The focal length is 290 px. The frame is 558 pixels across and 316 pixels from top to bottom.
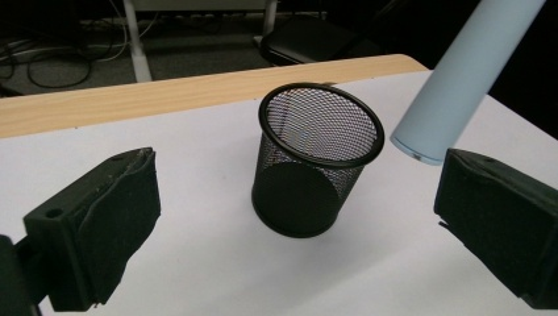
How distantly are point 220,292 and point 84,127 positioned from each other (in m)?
0.221

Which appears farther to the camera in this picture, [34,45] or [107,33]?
[107,33]

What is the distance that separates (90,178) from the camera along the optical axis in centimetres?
7.1

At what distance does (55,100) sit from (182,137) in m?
0.175

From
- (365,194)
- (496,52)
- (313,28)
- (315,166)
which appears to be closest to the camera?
(496,52)

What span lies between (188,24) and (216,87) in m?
1.756

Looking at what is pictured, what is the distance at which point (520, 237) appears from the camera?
64 millimetres

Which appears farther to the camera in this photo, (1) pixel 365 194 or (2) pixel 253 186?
(1) pixel 365 194

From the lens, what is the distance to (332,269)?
9.04 inches

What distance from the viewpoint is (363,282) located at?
0.743 feet

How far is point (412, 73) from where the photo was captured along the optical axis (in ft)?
1.609

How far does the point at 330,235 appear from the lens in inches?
9.89

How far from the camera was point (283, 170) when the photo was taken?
0.637ft

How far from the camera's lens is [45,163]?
253 mm

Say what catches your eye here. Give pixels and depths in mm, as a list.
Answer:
- cup (316, 158): 174 mm

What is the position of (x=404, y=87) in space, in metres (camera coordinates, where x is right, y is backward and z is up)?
(0.199, -0.450, 0.112)

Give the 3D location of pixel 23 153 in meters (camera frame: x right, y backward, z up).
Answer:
(-0.232, -0.256, 0.004)

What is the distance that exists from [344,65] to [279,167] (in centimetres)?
38.4
